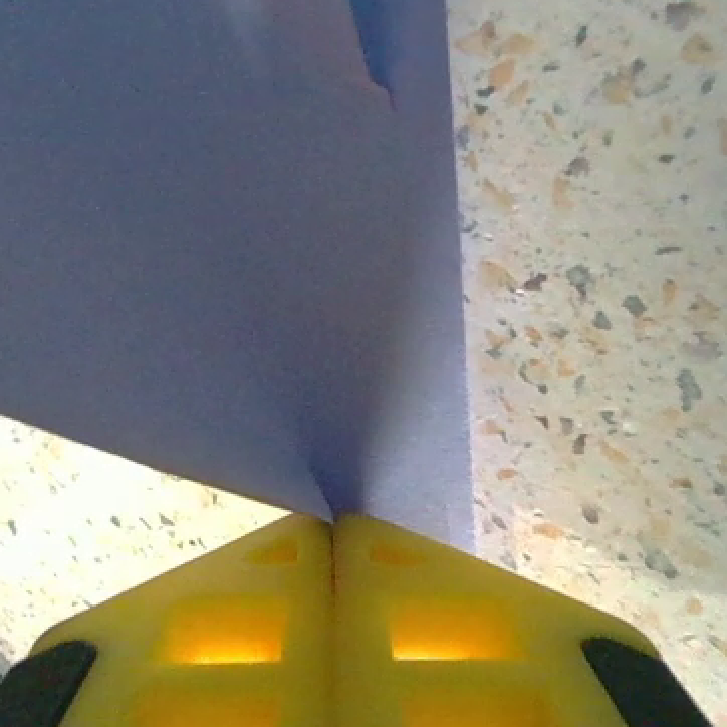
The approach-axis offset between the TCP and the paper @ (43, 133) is 28 millimetres.
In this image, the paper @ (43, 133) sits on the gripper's left.
